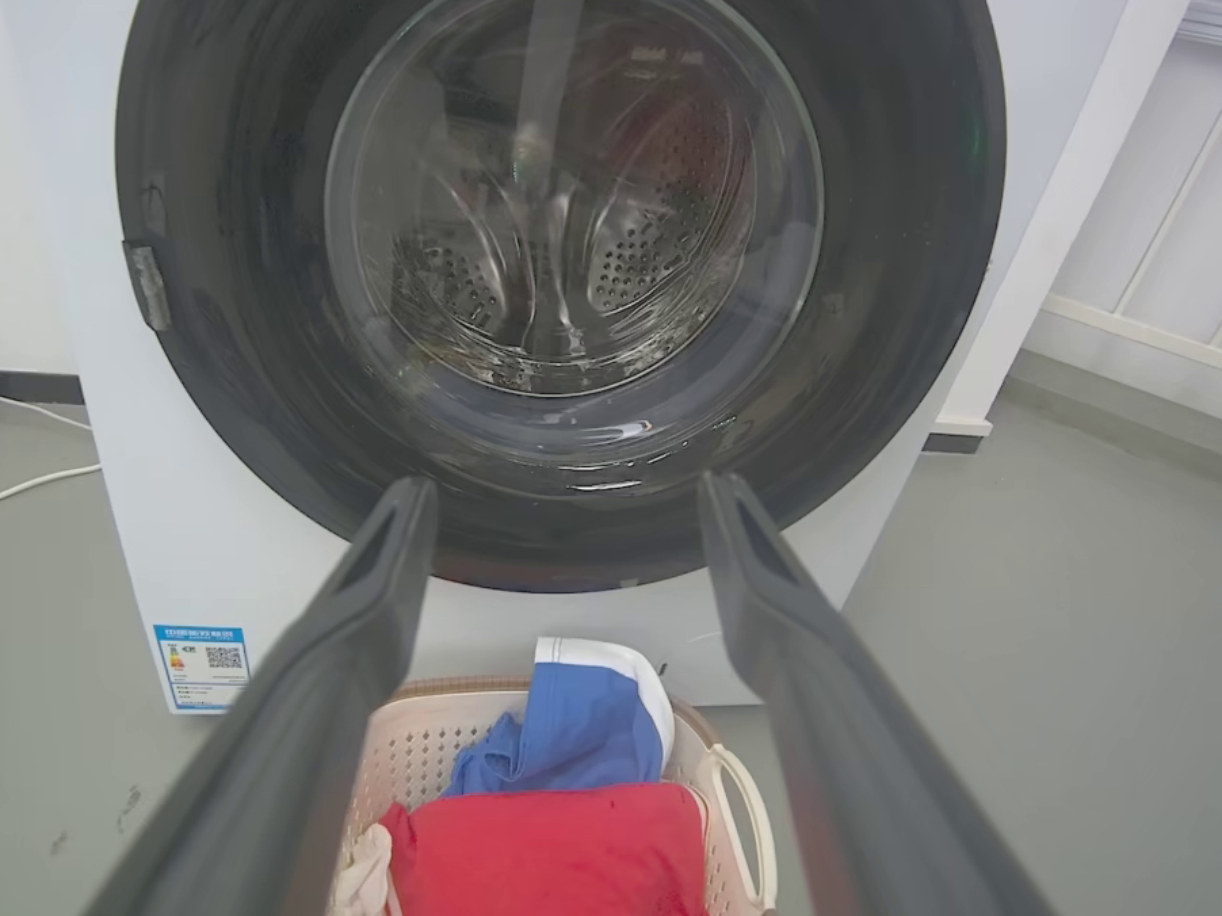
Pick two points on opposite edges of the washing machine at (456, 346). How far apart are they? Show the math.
Real size ~ 55.0 cm
Endpoints: (75, 346), (954, 346)
Size in pixels = 954 - 75 = 879 px
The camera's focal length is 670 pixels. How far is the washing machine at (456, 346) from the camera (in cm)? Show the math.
Distance = focal length * real size / size in pixels = 670 * 55.0 / 879 = 41.9 cm
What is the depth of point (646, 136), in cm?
41.5
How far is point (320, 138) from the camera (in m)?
0.369
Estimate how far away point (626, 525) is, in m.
0.488
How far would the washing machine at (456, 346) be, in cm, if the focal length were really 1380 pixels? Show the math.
Distance = focal length * real size / size in pixels = 1380 * 55.0 / 879 = 86.3 cm
